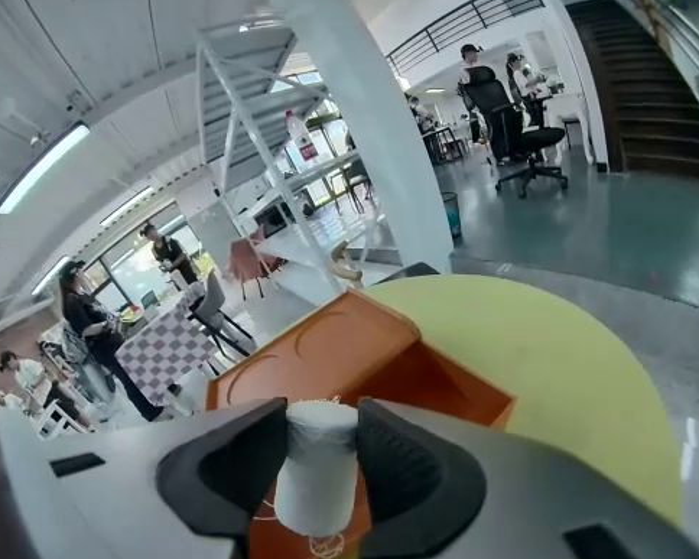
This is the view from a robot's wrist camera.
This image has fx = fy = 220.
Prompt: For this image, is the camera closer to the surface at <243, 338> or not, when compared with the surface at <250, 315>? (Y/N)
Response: Y.

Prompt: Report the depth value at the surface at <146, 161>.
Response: About 8.7 ft.

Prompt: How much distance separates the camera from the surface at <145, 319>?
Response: About 4.0 ft.

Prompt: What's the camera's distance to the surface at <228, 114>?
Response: About 4.9 ft.

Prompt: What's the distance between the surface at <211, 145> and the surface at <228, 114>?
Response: About 1.6 ft.

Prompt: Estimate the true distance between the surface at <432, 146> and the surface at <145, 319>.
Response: About 19.4 ft.

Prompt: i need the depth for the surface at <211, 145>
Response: About 5.9 ft.

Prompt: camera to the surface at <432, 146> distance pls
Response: About 15.1 ft.

